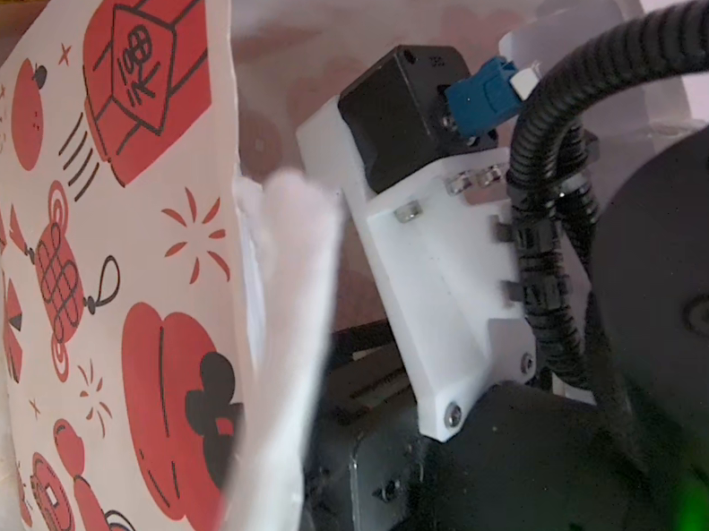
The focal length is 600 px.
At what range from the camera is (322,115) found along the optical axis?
0.152 metres

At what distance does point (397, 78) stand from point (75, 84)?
0.336 feet

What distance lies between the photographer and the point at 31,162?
20.3 centimetres

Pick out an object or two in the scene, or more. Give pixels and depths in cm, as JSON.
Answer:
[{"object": "bag", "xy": [134, 253], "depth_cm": 15.4}]

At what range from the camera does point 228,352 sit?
0.407 feet

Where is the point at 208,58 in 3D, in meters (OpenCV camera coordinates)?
(-0.032, -0.042, 0.122)

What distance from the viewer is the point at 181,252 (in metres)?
0.137

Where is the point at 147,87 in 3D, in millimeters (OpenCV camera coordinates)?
(-53, -42, 142)

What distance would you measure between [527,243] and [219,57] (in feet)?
0.240

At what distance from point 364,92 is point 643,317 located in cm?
8.3

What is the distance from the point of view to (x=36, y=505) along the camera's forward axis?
9.84 inches

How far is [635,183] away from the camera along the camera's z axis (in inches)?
3.72

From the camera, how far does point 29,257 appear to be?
21.4cm

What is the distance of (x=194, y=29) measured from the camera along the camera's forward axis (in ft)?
0.409
